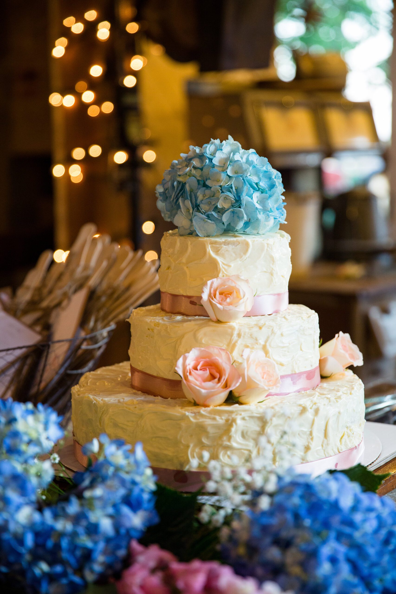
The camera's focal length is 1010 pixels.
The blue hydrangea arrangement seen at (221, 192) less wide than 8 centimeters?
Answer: No.
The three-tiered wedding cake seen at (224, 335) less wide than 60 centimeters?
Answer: Yes.
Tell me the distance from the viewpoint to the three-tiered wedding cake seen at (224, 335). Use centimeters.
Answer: 120.3
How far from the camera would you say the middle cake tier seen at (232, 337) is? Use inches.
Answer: 47.3
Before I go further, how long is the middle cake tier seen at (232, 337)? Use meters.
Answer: 0.228
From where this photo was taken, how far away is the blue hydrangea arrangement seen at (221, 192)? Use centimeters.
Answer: 121.6
